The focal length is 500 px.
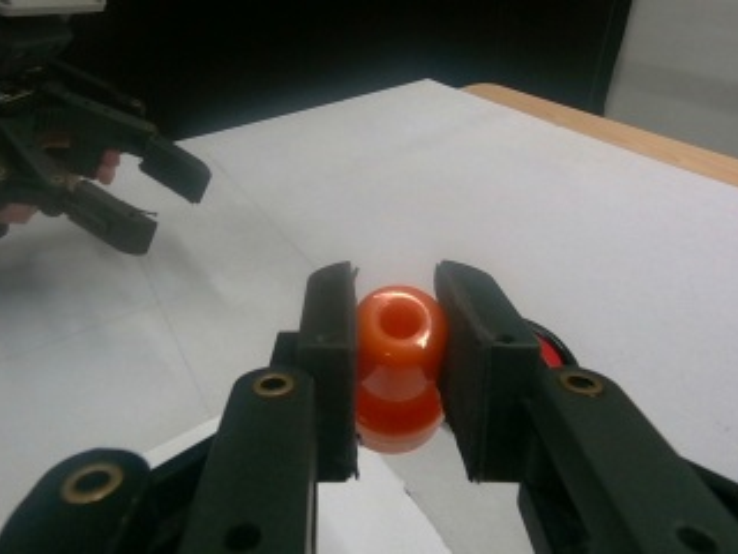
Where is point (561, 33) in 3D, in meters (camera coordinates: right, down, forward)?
(0.464, -0.587, 1.217)

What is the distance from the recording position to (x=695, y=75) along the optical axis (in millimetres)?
1412

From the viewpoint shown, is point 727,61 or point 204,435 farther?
point 727,61

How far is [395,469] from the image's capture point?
200 millimetres

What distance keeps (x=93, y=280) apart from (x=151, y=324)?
0.067 m

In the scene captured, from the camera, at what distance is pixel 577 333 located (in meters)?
0.257

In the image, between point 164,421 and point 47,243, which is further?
point 47,243

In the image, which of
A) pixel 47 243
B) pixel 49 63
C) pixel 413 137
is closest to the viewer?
pixel 49 63

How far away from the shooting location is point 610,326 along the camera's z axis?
260mm

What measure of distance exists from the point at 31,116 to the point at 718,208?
0.420 m

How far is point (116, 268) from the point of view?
1.049 feet

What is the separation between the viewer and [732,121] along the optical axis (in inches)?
54.73

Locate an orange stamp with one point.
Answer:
(397, 363)

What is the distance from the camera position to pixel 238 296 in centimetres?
29.2

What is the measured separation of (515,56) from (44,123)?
1.064 metres

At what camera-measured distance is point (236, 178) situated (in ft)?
1.360

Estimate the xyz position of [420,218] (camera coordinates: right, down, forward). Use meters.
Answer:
(0.036, -0.041, 0.355)
